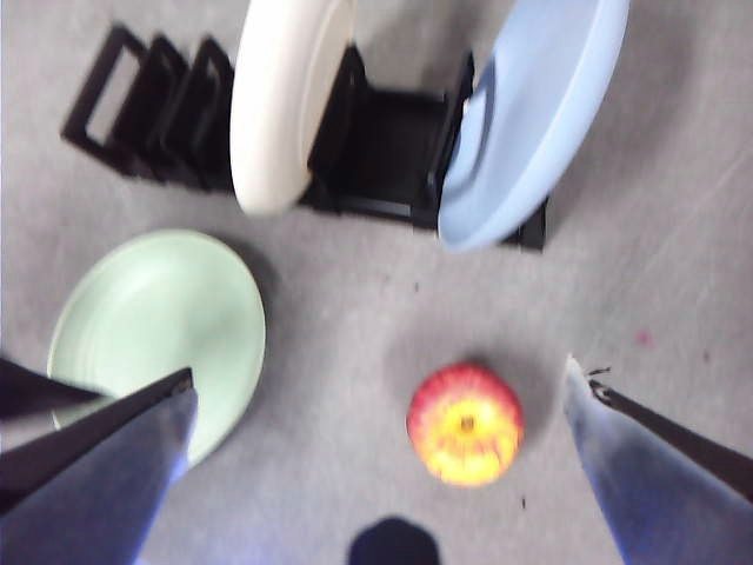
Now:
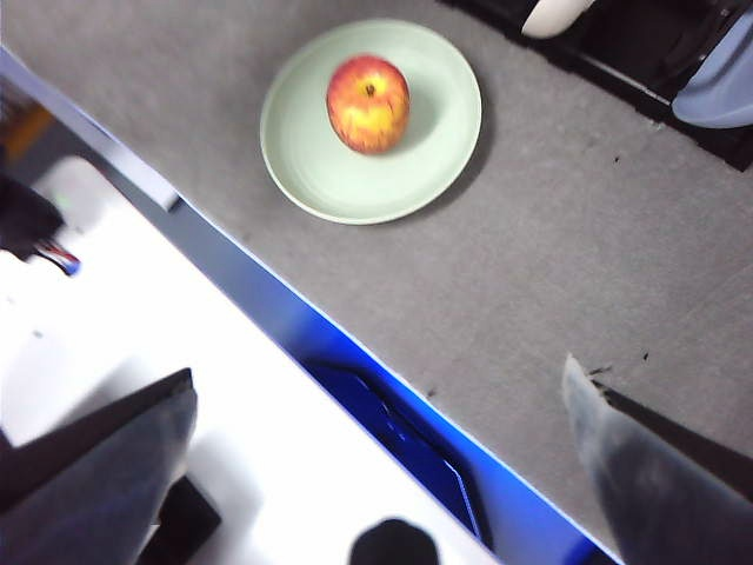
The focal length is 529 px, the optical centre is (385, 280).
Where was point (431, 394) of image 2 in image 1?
out of view
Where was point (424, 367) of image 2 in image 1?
out of view
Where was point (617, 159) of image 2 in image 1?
[417, 287]
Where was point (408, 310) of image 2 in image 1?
[265, 545]
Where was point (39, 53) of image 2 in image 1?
out of view
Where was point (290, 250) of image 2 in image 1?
hidden
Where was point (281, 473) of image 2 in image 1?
out of view
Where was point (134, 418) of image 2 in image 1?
on the gripper
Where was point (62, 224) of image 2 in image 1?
out of view
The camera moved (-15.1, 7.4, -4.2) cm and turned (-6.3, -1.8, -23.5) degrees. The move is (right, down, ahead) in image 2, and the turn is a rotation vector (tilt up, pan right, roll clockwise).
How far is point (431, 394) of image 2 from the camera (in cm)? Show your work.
In image 1: out of view, so can't triangulate
Estimated depth ≈ 41.5 cm
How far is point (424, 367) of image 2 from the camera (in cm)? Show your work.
In image 1: out of view, so can't triangulate
Estimated depth ≈ 42.2 cm
